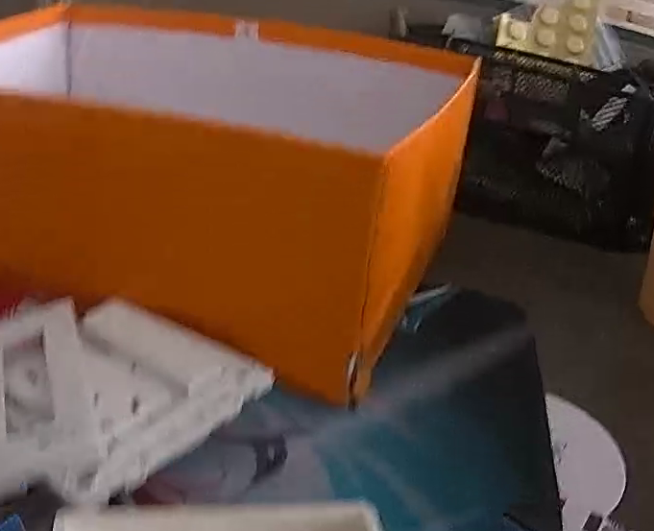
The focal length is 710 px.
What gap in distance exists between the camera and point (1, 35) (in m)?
0.411

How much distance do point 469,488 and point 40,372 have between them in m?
0.156

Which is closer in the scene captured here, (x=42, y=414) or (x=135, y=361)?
(x=42, y=414)

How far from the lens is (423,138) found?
0.268 meters

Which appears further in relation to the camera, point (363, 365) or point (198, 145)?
point (363, 365)

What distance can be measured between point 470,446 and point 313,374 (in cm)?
6.7

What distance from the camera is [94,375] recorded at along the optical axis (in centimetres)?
22.6

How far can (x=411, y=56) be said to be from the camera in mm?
404

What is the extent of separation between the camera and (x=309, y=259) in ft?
0.836

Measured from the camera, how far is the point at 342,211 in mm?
242

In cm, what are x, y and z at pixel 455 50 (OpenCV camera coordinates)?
(9.0, -14.9, 47.5)

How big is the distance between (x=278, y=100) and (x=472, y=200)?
0.141 metres

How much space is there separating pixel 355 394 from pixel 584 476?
0.096 meters

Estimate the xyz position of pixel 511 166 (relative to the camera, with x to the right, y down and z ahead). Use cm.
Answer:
(12.0, -6.6, 45.6)

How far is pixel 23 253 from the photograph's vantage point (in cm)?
30.8

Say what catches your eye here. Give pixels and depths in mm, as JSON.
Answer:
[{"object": "printed mat", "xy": [454, 473], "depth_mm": 252}, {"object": "table", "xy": [577, 301], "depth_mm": 384}]

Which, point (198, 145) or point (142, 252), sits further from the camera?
point (142, 252)

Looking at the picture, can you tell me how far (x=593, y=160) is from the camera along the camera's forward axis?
1.428 feet
